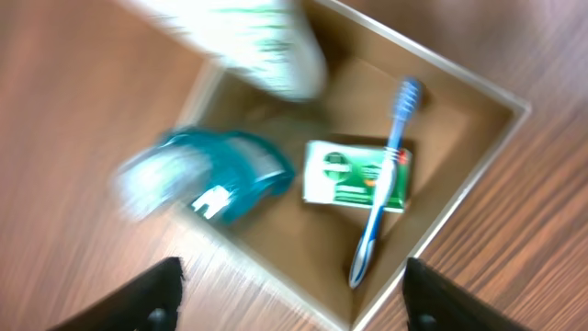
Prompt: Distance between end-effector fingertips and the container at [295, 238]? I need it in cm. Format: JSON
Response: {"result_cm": 21.6}

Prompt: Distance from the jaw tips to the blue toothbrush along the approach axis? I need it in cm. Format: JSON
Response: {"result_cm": 17.5}

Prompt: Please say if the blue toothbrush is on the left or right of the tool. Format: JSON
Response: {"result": "right"}

